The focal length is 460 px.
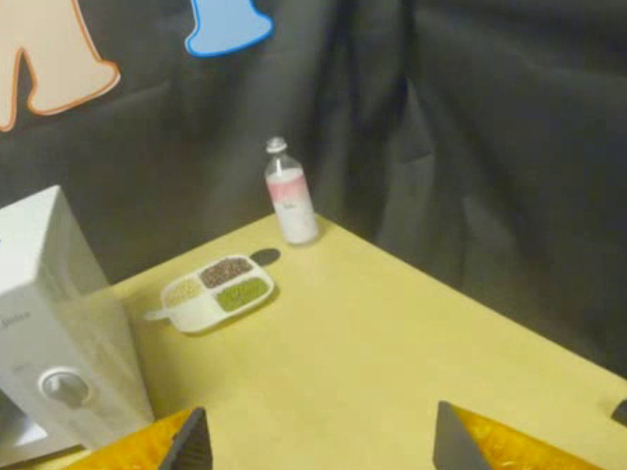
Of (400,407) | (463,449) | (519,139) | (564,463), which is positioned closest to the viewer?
(564,463)

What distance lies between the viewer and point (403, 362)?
18.08 inches

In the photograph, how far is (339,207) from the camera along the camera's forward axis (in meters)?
0.926

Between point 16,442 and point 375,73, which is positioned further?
point 375,73

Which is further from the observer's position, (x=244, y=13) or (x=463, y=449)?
(x=244, y=13)

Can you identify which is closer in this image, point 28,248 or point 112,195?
point 28,248

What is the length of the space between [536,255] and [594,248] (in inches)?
5.61

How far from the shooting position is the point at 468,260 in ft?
3.537

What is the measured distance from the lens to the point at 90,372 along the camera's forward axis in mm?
336

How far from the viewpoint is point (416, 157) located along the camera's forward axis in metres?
0.965

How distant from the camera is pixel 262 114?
0.768 metres

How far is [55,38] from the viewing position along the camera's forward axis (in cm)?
54.2

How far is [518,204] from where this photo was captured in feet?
2.802

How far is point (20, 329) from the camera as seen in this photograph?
0.293 metres

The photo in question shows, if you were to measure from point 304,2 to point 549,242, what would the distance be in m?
0.719

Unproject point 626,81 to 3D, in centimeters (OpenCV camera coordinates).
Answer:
(50.0, -27.7, 54.8)

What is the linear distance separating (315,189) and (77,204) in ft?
1.482

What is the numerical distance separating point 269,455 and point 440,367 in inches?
7.98

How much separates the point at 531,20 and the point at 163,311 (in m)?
0.800

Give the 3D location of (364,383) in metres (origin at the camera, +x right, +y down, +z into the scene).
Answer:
(0.054, 0.178, 0.445)

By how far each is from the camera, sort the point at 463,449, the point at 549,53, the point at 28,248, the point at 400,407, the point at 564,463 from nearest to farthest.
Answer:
the point at 564,463 < the point at 463,449 < the point at 28,248 < the point at 400,407 < the point at 549,53

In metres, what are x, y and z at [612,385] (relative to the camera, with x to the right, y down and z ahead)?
(0.298, 0.171, 0.352)

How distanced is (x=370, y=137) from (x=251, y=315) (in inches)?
20.41
